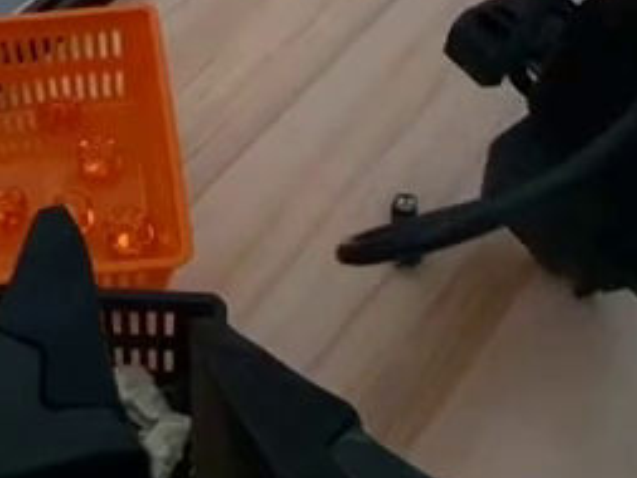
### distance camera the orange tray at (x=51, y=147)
The camera is 41 cm from the orange tray at (x=51, y=147).

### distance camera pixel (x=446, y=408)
The camera is 36 cm from pixel (x=446, y=408).

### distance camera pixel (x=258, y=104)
The camera is 44 cm from pixel (x=258, y=104).

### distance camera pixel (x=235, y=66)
The camera is 46 cm from pixel (x=235, y=66).

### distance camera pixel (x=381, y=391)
The camera is 36 cm from pixel (x=381, y=391).

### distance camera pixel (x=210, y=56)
The camera is 46 cm from pixel (x=210, y=56).

